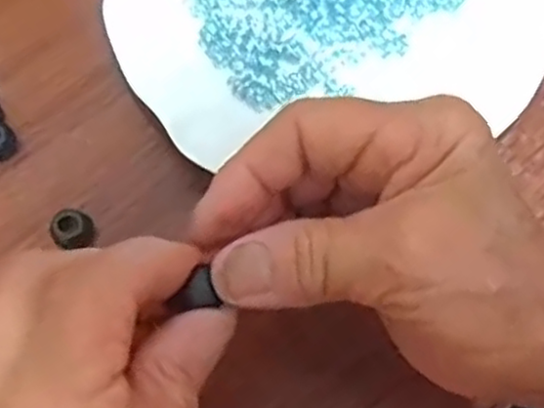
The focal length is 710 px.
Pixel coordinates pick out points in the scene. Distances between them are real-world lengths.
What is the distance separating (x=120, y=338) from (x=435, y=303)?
3.08 inches

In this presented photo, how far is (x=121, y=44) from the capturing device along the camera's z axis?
292 mm

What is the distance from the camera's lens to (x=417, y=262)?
0.180 m

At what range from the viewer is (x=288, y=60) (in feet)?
0.997

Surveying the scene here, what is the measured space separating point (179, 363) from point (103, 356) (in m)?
0.040

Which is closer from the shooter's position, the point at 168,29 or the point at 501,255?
the point at 501,255

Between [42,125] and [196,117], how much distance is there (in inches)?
2.77

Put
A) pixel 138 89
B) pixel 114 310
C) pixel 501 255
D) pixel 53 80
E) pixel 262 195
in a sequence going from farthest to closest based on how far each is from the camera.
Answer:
1. pixel 53 80
2. pixel 138 89
3. pixel 262 195
4. pixel 501 255
5. pixel 114 310

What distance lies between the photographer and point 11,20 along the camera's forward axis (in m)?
0.323

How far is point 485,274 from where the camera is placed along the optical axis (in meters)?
0.180

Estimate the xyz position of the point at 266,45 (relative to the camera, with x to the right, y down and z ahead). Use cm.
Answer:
(-0.2, -6.8, 30.6)

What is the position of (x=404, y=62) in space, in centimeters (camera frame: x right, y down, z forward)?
(5.7, -6.0, 30.3)

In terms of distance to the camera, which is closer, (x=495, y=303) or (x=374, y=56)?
(x=495, y=303)

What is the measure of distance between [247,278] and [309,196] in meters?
0.038

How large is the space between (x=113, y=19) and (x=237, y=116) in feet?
0.216

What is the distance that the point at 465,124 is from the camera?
19.5 centimetres

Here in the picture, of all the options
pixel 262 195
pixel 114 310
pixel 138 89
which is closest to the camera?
pixel 114 310

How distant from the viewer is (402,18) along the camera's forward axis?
31.1 cm

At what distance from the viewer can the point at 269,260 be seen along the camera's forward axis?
19.9 cm

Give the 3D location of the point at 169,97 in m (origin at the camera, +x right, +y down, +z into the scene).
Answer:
(-0.041, -0.043, 0.287)

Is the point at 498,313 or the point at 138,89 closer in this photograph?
the point at 498,313

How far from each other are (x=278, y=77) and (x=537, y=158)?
116mm

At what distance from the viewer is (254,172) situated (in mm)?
203
